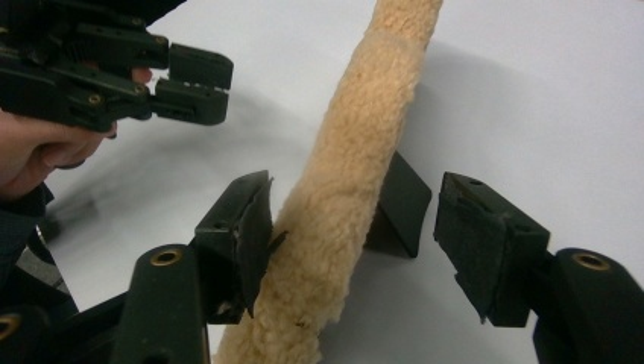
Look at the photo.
closer to camera (the spot at (536,337) vs the spot at (517,108))	the spot at (536,337)
camera depth of the spot at (590,28)	29 centimeters
lens-to-spot at (333,102) distance	13 centimeters
distance the spot at (333,102) to the spot at (517,108)	19 centimeters
range to the spot at (612,202)	21 centimeters
